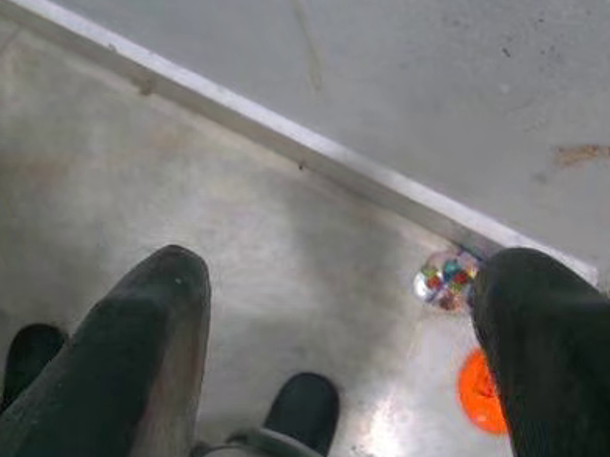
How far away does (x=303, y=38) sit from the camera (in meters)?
0.412

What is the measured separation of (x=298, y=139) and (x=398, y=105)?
0.605ft

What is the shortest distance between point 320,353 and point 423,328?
10.9cm

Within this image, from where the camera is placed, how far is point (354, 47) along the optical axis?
0.387 meters

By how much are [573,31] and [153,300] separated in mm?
249

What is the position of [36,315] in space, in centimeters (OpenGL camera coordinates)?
(-29.2, -9.5, -68.2)

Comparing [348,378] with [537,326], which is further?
[348,378]

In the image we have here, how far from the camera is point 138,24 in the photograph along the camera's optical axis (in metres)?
0.555

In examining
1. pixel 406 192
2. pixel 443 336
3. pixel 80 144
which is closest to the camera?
pixel 406 192

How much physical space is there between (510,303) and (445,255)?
0.576 meters

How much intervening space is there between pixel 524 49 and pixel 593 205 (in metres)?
0.167

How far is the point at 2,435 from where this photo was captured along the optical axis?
0.196ft

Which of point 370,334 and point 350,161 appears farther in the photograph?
point 370,334

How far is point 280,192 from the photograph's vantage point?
68.3 centimetres

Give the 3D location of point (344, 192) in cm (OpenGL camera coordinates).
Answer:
(4.2, 3.8, -67.6)

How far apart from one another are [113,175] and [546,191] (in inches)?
18.31

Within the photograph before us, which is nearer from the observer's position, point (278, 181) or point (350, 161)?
point (350, 161)

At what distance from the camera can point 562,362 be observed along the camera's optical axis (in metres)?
0.071

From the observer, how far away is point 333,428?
2.061ft

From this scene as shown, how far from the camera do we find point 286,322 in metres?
0.661

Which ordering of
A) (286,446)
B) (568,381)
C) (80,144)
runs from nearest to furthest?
(568,381) < (286,446) < (80,144)

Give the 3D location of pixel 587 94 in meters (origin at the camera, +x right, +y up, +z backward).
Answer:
(0.136, 0.064, -0.305)

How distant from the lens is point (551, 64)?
0.976ft
